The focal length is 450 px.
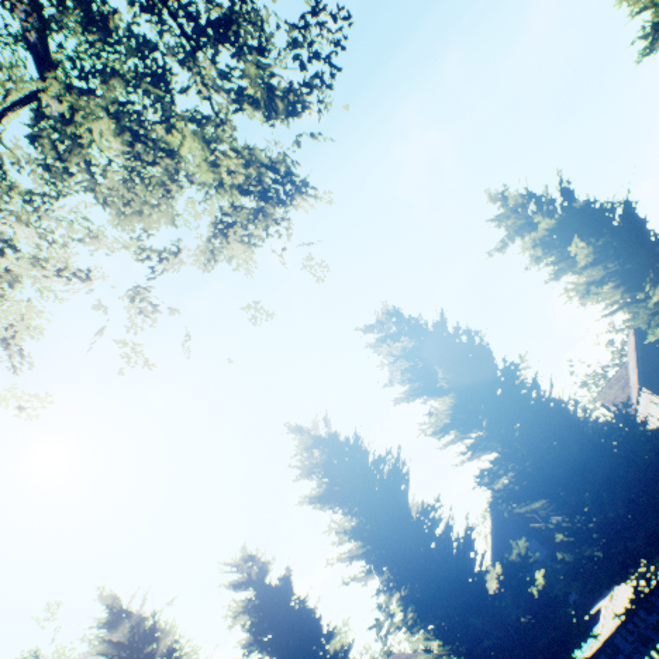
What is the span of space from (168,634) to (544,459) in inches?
611

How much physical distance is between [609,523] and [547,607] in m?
3.14

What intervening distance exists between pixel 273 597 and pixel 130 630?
5716 mm

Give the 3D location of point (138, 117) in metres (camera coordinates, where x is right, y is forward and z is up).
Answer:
(-3.33, 8.87, 3.72)

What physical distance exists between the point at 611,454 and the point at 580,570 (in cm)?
316

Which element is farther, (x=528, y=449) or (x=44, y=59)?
(x=528, y=449)

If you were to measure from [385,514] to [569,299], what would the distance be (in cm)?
931

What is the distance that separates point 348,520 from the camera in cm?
1398

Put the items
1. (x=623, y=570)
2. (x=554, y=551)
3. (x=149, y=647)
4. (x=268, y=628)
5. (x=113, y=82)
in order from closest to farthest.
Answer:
1. (x=113, y=82)
2. (x=623, y=570)
3. (x=268, y=628)
4. (x=149, y=647)
5. (x=554, y=551)

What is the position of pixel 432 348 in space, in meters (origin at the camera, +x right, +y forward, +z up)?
(3.32, 13.89, -0.66)

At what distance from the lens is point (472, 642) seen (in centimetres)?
1118

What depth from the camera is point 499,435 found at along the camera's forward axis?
12237 millimetres

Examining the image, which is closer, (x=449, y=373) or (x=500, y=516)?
(x=449, y=373)

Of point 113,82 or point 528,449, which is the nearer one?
point 113,82

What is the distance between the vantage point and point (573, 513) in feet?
32.0

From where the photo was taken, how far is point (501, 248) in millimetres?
16991

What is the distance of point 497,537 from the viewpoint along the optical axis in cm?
3594

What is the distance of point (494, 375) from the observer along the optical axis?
13.4 meters

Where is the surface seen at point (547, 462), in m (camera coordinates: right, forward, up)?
(5.76, 11.05, -3.53)

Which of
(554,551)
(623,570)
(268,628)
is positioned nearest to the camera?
(623,570)

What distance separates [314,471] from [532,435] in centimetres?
800

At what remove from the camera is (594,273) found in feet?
44.6

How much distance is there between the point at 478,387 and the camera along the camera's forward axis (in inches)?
537
